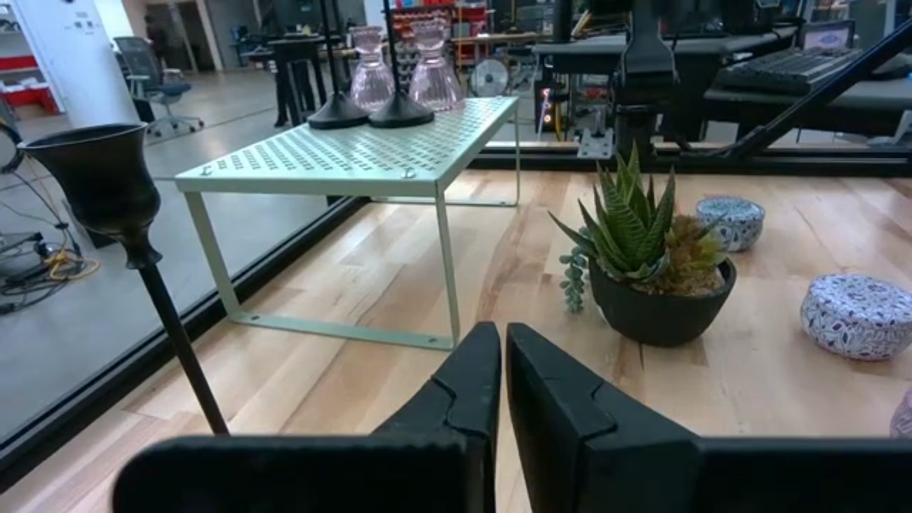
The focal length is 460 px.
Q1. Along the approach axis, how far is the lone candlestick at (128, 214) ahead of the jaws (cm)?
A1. 4.9cm

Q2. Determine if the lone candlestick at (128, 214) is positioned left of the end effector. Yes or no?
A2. yes

